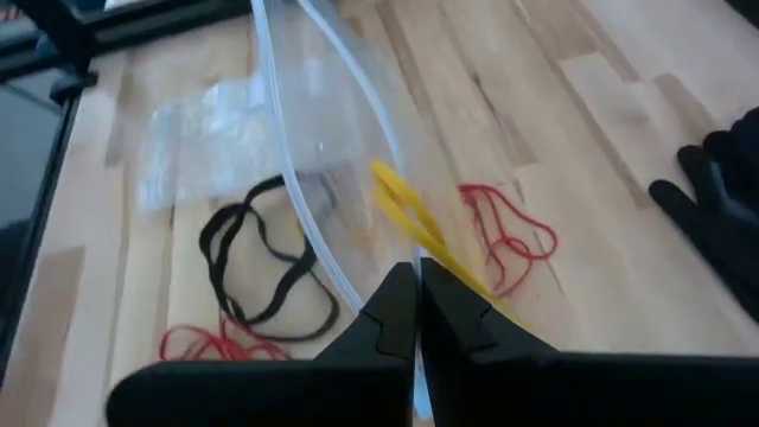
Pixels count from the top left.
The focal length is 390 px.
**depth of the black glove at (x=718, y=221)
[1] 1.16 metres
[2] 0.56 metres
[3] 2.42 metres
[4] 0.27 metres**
4

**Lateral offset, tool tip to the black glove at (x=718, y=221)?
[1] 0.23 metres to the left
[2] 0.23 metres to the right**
2

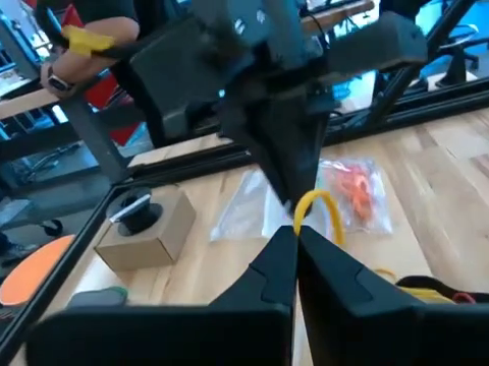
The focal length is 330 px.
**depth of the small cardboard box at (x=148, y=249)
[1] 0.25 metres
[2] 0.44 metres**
2

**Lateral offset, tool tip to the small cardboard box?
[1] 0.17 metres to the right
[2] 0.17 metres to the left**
2

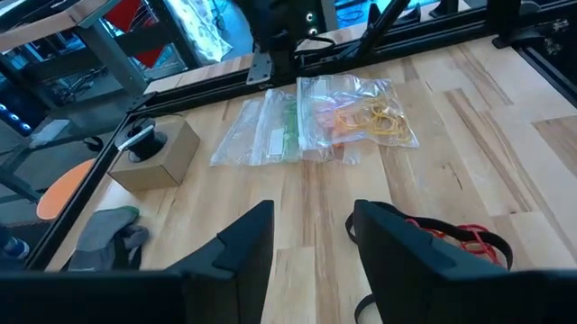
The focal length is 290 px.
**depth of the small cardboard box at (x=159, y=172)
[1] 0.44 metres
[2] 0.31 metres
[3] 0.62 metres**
1

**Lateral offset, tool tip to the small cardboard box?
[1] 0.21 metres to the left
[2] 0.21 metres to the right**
1

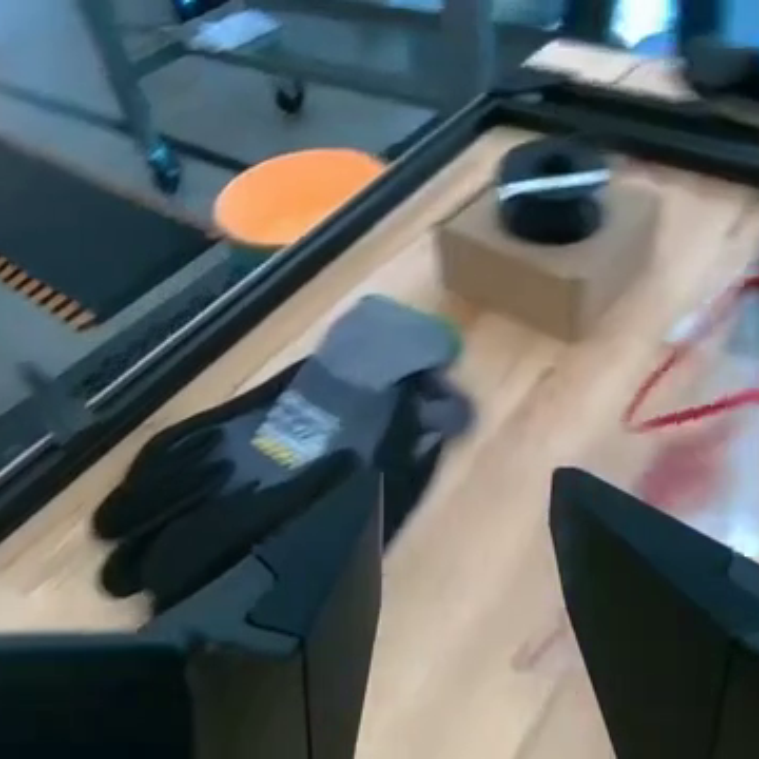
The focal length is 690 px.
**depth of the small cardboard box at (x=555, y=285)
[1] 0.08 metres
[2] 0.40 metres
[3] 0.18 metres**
2

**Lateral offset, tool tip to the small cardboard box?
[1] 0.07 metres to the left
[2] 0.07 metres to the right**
2

